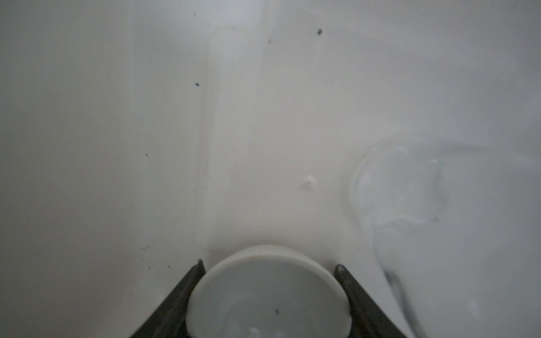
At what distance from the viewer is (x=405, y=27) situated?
6.3 cm

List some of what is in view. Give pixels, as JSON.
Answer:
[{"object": "small round white dish", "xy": [269, 295]}, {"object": "small clear glass jar", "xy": [398, 187]}]

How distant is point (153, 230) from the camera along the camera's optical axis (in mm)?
104

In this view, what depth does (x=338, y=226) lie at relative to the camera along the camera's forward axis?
9.0 cm

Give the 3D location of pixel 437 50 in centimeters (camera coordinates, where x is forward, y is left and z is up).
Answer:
(6.4, -5.7, 3.7)

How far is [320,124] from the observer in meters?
0.076

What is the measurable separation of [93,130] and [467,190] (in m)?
0.163

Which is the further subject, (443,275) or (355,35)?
(443,275)

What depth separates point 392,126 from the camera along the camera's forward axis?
0.073 meters

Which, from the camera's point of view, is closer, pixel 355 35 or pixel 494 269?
pixel 355 35

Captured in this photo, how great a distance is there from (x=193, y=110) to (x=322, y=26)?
0.057 metres

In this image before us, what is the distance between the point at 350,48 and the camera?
67mm

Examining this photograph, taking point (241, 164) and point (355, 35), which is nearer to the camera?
point (355, 35)

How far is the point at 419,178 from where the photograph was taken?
78 mm

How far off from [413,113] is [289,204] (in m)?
0.059

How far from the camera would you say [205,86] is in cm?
7.6

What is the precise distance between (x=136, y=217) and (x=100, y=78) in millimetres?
65

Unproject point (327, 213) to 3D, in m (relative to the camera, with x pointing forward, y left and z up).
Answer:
(0.088, -0.027, -0.020)
